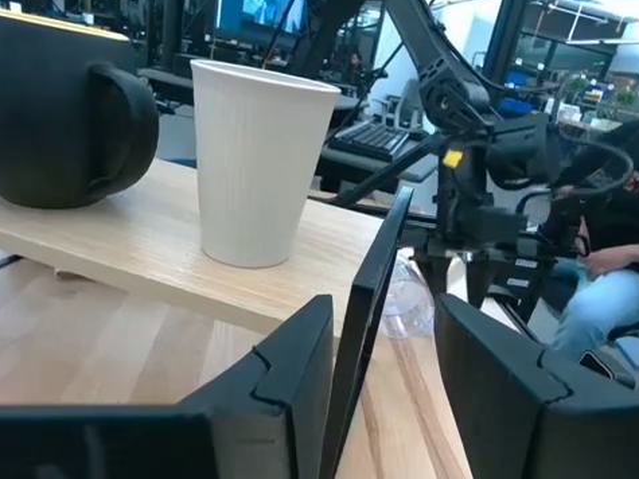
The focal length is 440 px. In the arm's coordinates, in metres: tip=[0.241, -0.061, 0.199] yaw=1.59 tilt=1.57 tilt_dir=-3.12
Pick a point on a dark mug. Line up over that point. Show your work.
Dark mug: at (49, 109)
Where the gripper would land: below the image
Gap right in the image ≈ -0.173 m
Gap up in the image ≈ 0.141 m
Image right, in the arm's axes = (cos(yaw), sin(yaw)) = (cos(1.59), sin(1.59)) = (-0.019, 1.000)
Image up, in the arm's axes = (-sin(yaw), cos(yaw)) = (-1.000, -0.019)
Move = gap right × image right + gap up × image up = -0.173 × (-0.019, 1.000) + 0.141 × (-1.000, -0.019) = (-0.138, -0.176) m
New position = tip + move = (0.241, -0.061) + (-0.138, -0.176) = (0.103, -0.237) m
Distance to move = √((-0.138)² + (-0.176)²) = 0.224 m
Already lined up (within 0.02 m)? 0.224 ≥ 0.02, so no
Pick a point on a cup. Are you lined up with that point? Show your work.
Cup: at (264, 109)
Where the gripper would land: below the image
Gap right in the image ≈ -0.058 m
Gap up in the image ≈ 0.122 m
Image right, in the arm's axes = (cos(yaw), sin(yaw)) = (cos(1.59), sin(1.59)) = (-0.019, 1.000)
Image up, in the arm's axes = (-sin(yaw), cos(yaw)) = (-1.000, -0.019)
Move = gap right × image right + gap up × image up = -0.058 × (-0.019, 1.000) + 0.122 × (-1.000, -0.019) = (-0.121, -0.060) m
New position = tip + move = (0.241, -0.061) + (-0.121, -0.060) = (0.120, -0.121) m
Distance to move = √((-0.121)² + (-0.060)²) = 0.135 m
Lined up (within 0.02 m)? 0.135 ≥ 0.02, so no
